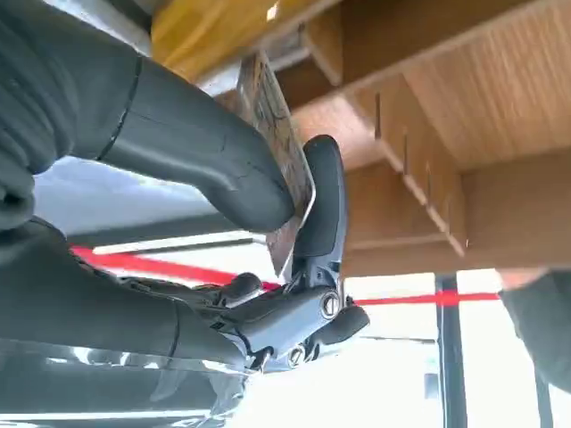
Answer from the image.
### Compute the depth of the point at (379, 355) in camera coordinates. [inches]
129.7

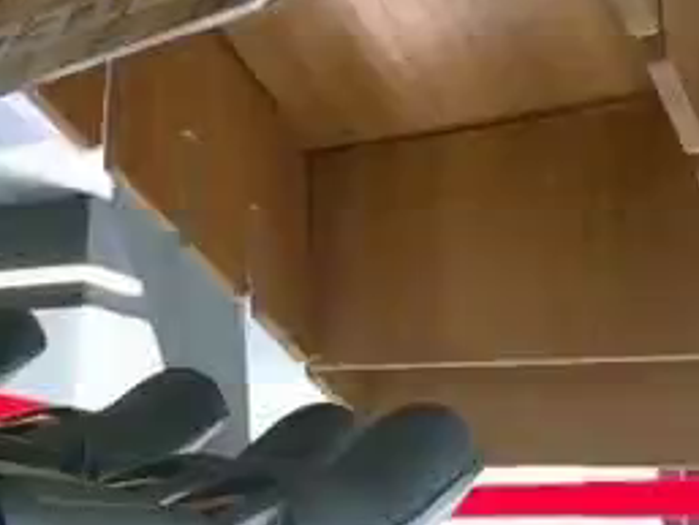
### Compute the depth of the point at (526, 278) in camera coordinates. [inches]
9.6

